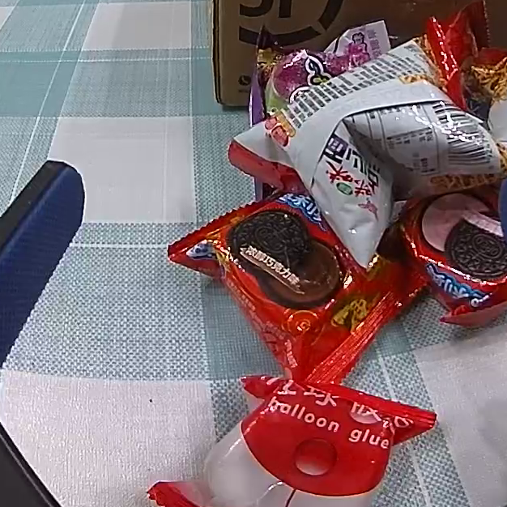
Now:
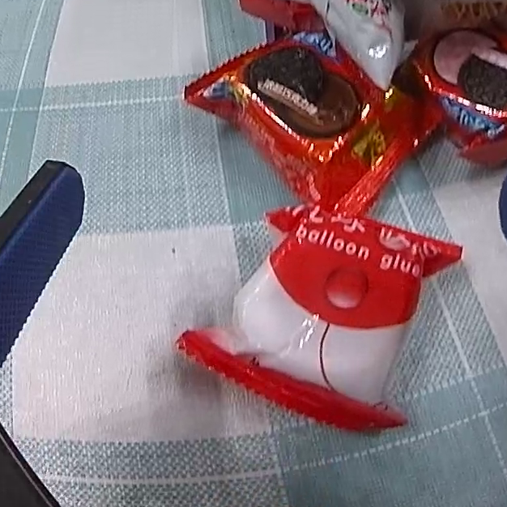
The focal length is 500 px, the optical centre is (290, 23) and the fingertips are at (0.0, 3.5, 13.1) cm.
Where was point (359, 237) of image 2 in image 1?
[330, 411]
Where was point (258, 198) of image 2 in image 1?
[238, 356]
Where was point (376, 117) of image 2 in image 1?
[358, 286]
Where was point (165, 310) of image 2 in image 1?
[140, 456]
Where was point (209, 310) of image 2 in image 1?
[182, 460]
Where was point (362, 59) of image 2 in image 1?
[345, 237]
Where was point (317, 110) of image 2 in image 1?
[298, 280]
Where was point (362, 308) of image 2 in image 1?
[329, 476]
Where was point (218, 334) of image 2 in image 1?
[188, 488]
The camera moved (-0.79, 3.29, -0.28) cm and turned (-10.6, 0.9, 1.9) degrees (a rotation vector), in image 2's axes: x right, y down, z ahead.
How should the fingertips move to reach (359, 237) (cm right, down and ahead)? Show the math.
Same point in image 1: (330, 411)
Lens distortion: too large to triangulate
Depth by eye ≈ 15.7 cm
Right of the camera ≈ 2.3 cm
Down from the camera ≈ 7.2 cm
Offset = (right, down, depth) - fingertips = (2.3, 7.2, 15.7) - (0.0, 3.5, 13.1) = (2.3, 3.7, 2.6) cm
Is that point where the fingertips would close? no
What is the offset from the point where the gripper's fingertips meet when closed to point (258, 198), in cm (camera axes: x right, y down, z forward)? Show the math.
Same point in image 1: (238, 356)
Lens distortion: too large to triangulate
Depth by eye ≈ 20.4 cm
Right of the camera ≈ -1.4 cm
Down from the camera ≈ 7.5 cm
Offset = (right, down, depth) - fingertips = (-1.4, 7.5, 20.4) - (0.0, 3.5, 13.1) = (-1.4, 4.0, 7.3) cm
Is that point where the fingertips would close? no
